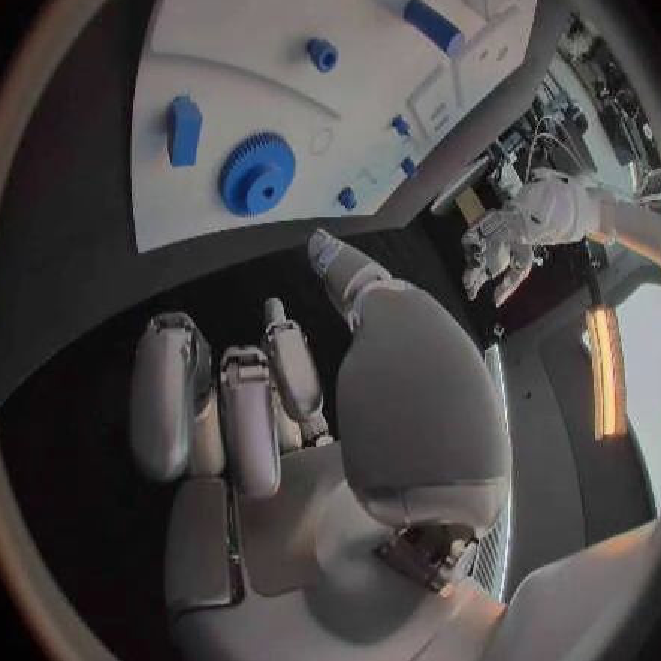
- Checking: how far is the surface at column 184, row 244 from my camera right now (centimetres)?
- 14.8 cm.
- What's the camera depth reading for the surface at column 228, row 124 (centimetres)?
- 8.9 cm.
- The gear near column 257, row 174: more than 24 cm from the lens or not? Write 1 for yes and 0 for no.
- 0
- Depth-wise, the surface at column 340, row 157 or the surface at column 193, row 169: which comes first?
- The surface at column 193, row 169.
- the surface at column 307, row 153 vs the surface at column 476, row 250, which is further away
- The surface at column 476, row 250.
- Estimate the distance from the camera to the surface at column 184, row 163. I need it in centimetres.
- 6.9 cm.
